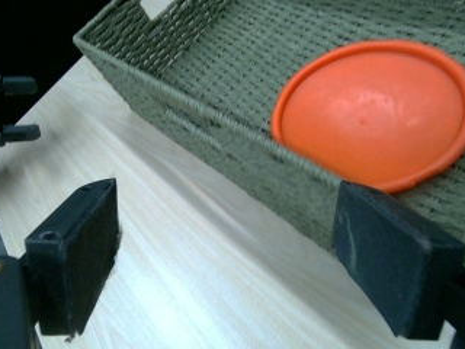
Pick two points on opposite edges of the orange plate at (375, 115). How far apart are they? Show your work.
Actual span ≈ 14.3 cm
Edge pixels: (304, 67), (461, 152)
Apparent span = √((461 − 304)² + (152 − 67)²) = 179 px
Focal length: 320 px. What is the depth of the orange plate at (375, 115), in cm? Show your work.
Depth = focal length × actual span / apparent span = 320 × 14.3 / 179 = 25.6 cm
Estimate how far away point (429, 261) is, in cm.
6.4
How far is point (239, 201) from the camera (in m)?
0.29
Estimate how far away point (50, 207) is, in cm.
41.3
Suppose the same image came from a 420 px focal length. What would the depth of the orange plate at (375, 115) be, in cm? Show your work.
Depth = focal length × actual span / apparent span = 420 × 14.3 / 179 = 33.6 cm
